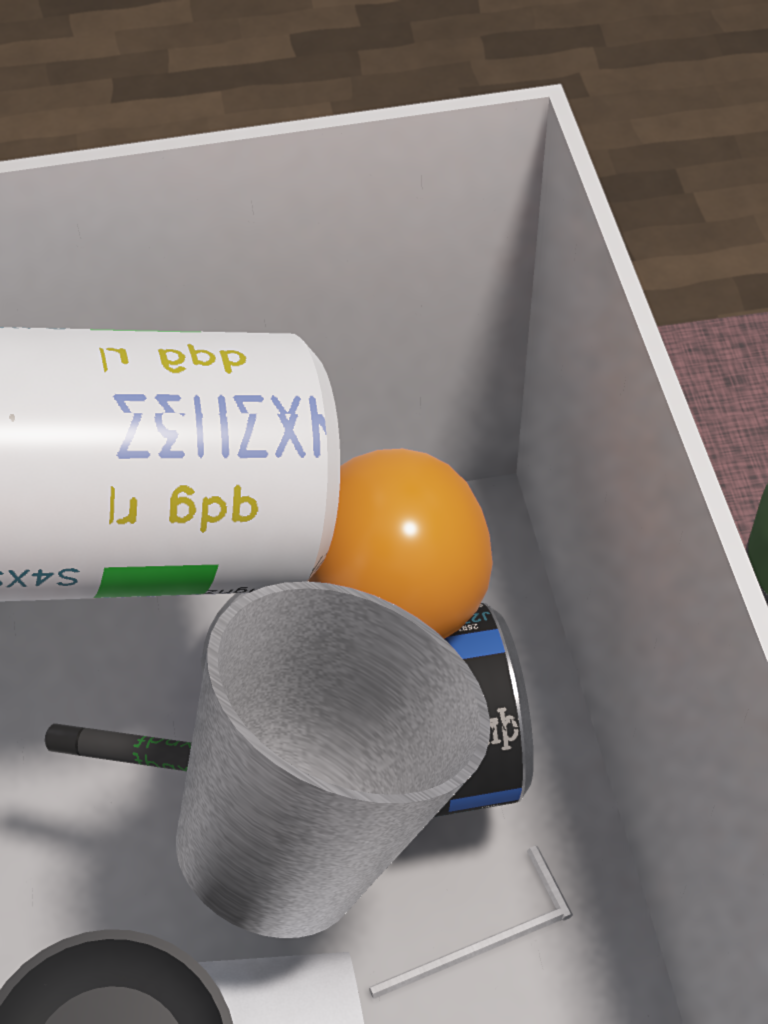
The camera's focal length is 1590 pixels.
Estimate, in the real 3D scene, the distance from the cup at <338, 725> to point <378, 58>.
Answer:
1781 millimetres
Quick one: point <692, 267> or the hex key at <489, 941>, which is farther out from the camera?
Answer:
point <692, 267>
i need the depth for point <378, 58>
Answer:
2152 millimetres
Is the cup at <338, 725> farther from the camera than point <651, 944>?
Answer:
nope
